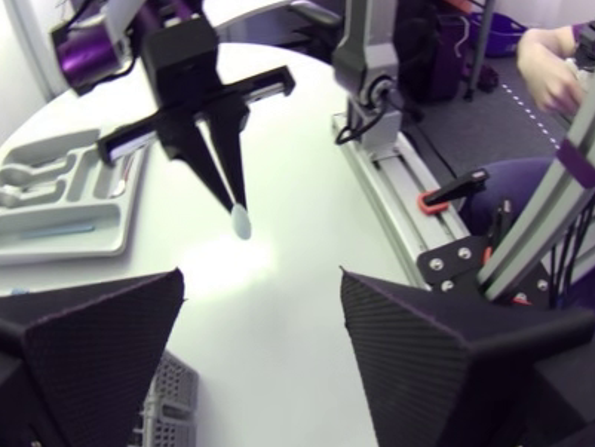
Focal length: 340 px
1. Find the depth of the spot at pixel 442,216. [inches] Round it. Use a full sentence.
Measured from the camera, the spot at pixel 442,216 is 15 in away.
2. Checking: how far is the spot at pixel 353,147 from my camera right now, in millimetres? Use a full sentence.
Relative to the camera, the spot at pixel 353,147 sits at a depth of 469 mm.
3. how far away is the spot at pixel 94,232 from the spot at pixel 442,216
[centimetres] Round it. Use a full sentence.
The actual distance between the spot at pixel 442,216 and the spot at pixel 94,232 is close to 49 cm.
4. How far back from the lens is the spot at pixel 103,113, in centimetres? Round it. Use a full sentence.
The distance from the camera to the spot at pixel 103,113 is 64 cm.
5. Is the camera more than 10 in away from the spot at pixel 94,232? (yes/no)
yes
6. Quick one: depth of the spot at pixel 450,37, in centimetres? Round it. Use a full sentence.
The estimated depth of the spot at pixel 450,37 from the camera is 136 cm.
